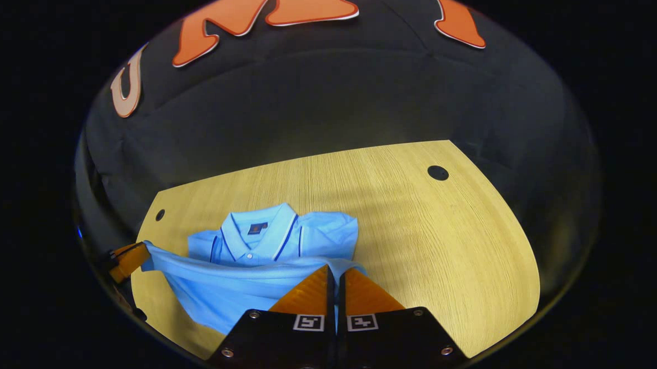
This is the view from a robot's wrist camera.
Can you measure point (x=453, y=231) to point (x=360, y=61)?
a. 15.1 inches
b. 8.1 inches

a

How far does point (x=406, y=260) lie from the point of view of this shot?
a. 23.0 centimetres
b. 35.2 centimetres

a

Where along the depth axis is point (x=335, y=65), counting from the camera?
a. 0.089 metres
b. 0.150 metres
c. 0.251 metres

c

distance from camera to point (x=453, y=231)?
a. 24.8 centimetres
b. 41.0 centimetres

a

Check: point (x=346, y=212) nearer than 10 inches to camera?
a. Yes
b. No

b

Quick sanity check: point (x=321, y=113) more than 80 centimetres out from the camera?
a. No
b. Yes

a

